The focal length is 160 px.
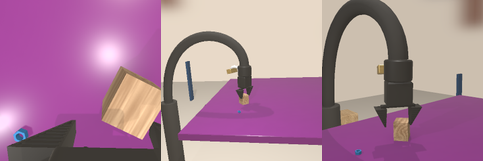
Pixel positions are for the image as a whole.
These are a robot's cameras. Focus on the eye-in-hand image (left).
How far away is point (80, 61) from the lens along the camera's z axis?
0.17 m

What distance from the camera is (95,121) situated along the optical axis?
0.580 ft

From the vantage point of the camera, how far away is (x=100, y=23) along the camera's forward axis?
0.507ft

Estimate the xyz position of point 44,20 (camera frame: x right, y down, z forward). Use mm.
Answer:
(-35, -60, 163)

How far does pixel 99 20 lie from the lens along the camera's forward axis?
0.506 feet

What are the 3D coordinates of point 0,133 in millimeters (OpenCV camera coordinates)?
(-90, 60, 197)

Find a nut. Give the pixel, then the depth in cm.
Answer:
(17,135), 19.2 cm

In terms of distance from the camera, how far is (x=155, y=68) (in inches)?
6.08

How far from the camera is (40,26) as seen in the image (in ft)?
0.54

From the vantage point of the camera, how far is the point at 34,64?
17.4 centimetres

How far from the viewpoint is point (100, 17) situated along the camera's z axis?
0.504ft

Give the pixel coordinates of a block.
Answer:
(132,103)
